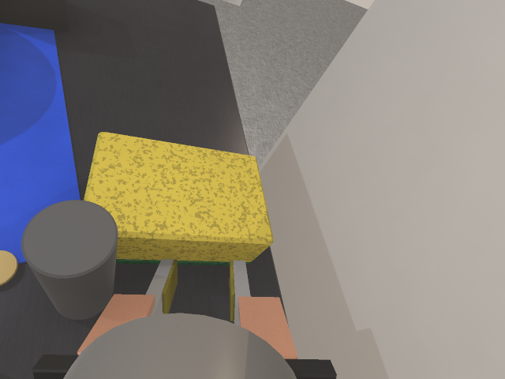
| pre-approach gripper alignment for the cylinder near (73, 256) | 0.036 m left, 0.039 m up |
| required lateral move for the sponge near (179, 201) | Left |
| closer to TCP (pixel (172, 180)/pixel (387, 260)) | Pixel (172, 180) |
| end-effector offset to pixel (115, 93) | 0.079 m left, 0.102 m up, 0.105 m forward |
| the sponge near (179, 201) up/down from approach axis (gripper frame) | 0.039 m up |
